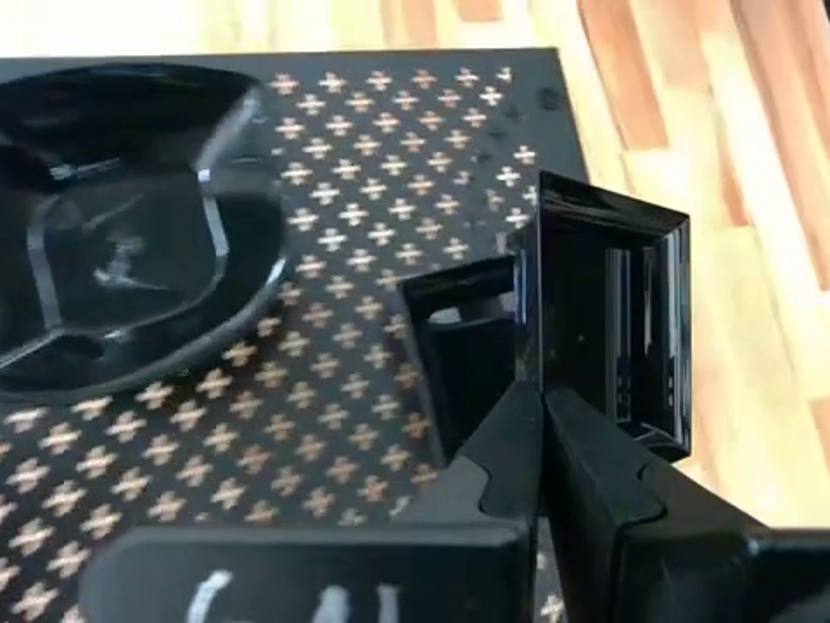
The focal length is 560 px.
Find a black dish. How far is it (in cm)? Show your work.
Pixel: (114, 217)
Edges: (112, 66), (112, 391)
Size in pixels = 391 - 66 = 325 px
True size ≈ 8.8 cm
Depth = focal length × true size / size in pixels = 560 × 8.8 / 325 = 15.2 cm
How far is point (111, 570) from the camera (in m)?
0.034
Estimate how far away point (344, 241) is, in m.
0.183
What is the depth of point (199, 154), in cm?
16.1
